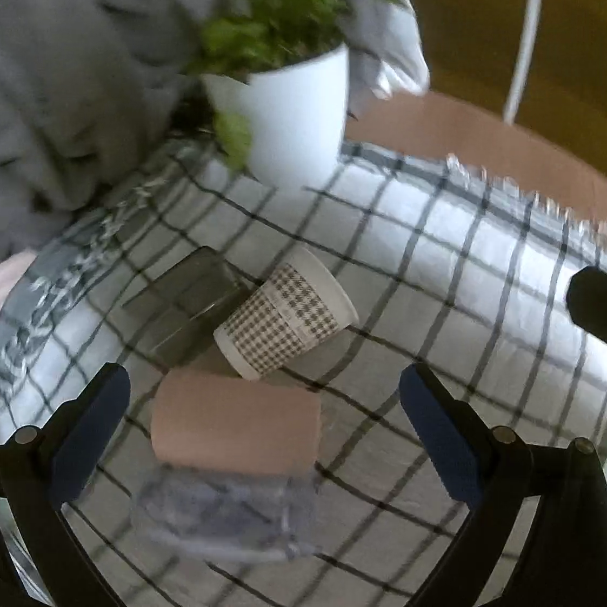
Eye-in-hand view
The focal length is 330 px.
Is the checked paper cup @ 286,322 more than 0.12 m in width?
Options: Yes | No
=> No
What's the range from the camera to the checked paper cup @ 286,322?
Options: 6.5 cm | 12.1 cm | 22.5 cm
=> 22.5 cm
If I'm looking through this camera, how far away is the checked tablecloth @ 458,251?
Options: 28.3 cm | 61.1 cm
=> 28.3 cm
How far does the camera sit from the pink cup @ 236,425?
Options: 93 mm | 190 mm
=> 190 mm
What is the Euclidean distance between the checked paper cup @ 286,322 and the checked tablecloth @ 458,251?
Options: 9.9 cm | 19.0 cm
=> 19.0 cm
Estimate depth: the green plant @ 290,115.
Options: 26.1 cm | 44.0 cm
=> 26.1 cm
